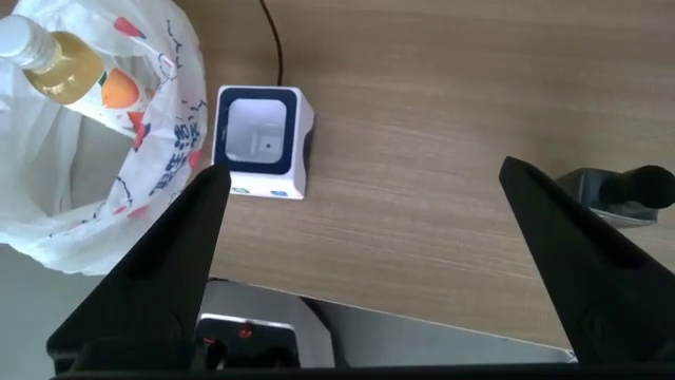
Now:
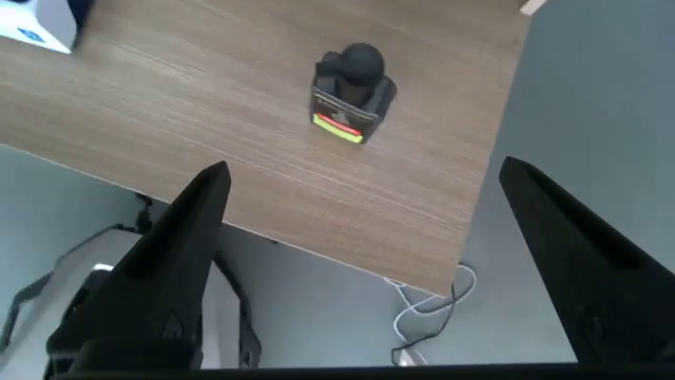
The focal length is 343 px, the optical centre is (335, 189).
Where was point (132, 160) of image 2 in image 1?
[371, 285]
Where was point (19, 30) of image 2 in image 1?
[271, 191]
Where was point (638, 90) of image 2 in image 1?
out of view
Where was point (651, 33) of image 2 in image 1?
out of view
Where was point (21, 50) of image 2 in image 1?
[262, 203]
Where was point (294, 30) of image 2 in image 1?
[487, 134]
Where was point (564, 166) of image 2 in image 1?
out of view
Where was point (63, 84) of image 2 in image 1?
[300, 226]
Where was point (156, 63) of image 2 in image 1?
[372, 191]
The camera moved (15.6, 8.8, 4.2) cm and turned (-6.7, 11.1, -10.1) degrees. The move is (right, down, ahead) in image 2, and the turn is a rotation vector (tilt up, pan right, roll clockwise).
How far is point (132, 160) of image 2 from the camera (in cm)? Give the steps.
Match in image 1: (371, 285)
Lens distortion: small
Without the rotation = (371, 285) rotated by (6.7, -11.1, 10.1) degrees = (291, 242)
Parallax in x = 291 - 132 = 159 px
Pixels from centre = 291 - 335 = -44 px
Depth = (focal length * move right - pixels from centre * move ahead) / parallax = (343 * 15.6 - (-44) * 4.2) / 159 = (5350.8 - (-184.8)) / 159 = 5535.6 / 159 = 34.8 cm
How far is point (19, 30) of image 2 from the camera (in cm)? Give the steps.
Match in image 1: (271, 191)
Lens distortion: small
Without the rotation = (271, 191) rotated by (6.7, -11.1, 10.1) degrees = (203, 132)
Parallax in x = 203 - 19 = 184 px
Pixels from centre = 203 - 335 = -132 px
Depth = (focal length * move right - pixels from centre * move ahead) / parallax = (343 * 15.6 - (-132) * 4.2) / 184 = (5350.8 - (-554.4)) / 184 = 5905.2 / 184 = 32.1 cm
